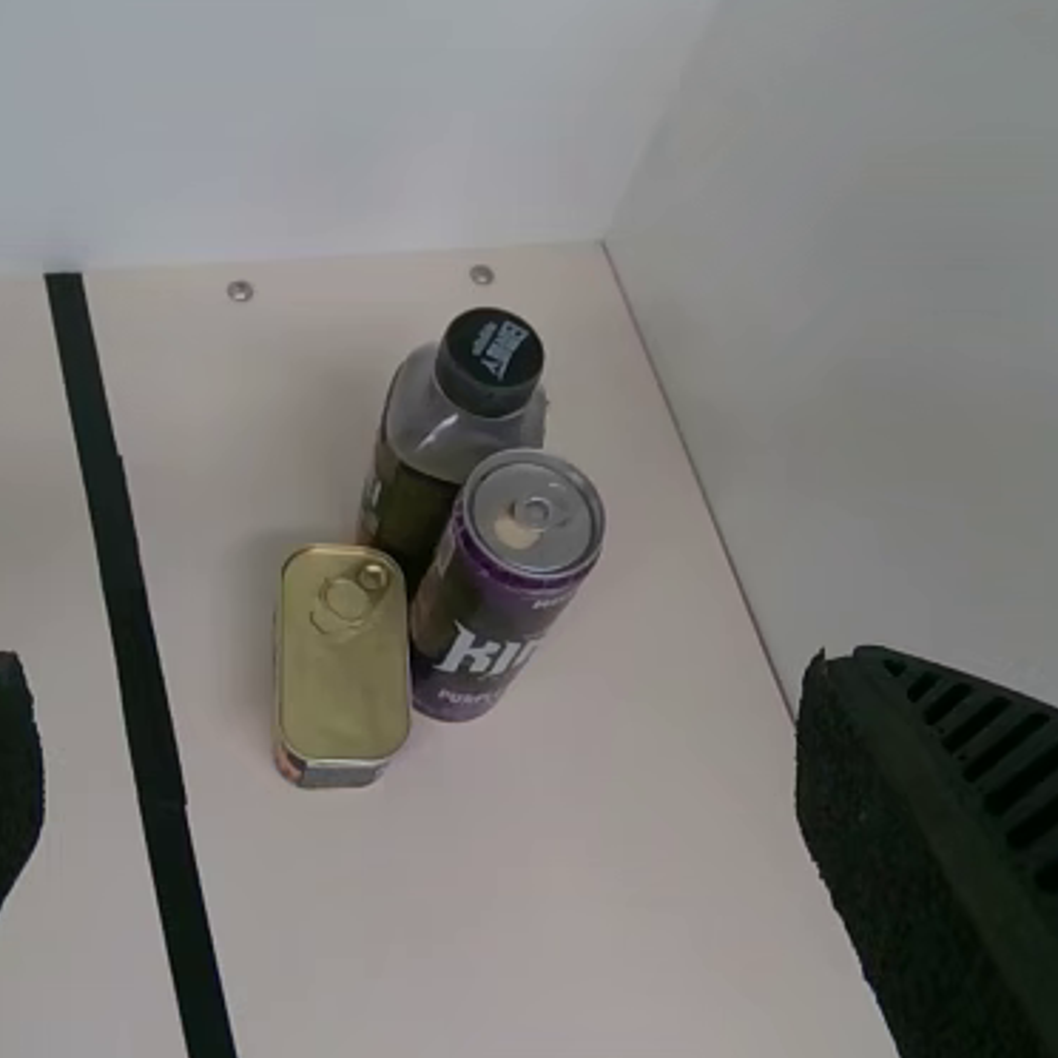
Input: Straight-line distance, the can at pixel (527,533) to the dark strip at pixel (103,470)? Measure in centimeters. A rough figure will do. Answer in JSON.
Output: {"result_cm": 24}
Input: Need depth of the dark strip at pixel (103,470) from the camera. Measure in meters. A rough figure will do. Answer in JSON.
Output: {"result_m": 0.54}
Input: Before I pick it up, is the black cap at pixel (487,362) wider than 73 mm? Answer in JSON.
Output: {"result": false}
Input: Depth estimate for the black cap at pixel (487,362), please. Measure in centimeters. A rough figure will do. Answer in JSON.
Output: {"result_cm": 42}
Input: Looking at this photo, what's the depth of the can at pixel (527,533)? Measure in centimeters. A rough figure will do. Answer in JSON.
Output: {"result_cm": 41}
